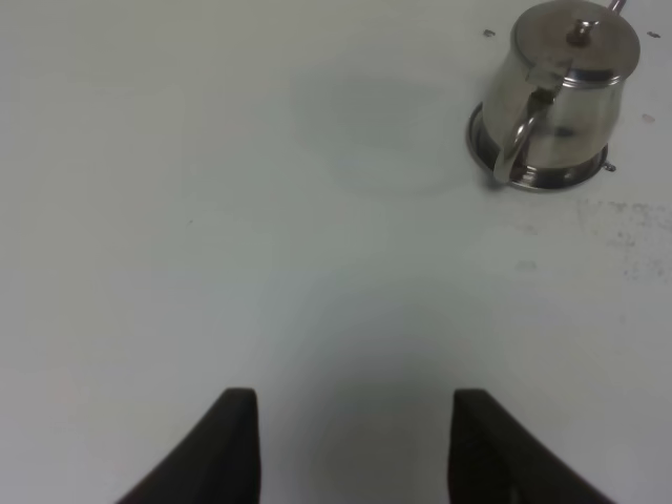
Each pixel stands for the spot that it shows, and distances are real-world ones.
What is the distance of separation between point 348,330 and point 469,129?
6.93 inches

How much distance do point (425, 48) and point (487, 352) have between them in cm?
25.0

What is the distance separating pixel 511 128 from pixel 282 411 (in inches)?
8.46

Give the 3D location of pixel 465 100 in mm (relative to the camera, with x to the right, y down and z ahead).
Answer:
(95, -108, 467)

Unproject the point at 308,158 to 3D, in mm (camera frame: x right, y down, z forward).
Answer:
(-18, -62, 439)

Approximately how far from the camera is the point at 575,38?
0.359 meters

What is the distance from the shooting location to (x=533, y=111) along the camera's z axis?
14.67 inches

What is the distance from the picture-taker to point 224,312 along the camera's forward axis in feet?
1.237

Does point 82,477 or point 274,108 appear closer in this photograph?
point 82,477

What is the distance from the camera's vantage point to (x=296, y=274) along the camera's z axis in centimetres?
39.1

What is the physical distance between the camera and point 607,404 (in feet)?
1.144

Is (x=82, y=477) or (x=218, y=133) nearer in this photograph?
(x=82, y=477)

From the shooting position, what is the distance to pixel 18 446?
337 millimetres

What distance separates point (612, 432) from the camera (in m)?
0.341

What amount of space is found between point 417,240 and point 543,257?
0.078 metres

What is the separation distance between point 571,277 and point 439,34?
225 mm

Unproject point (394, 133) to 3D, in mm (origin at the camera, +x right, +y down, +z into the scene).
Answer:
(42, -81, 450)

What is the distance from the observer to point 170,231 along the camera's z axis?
0.407 m

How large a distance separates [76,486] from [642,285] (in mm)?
336

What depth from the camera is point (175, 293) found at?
384 mm

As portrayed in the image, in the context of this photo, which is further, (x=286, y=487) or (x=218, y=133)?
(x=218, y=133)
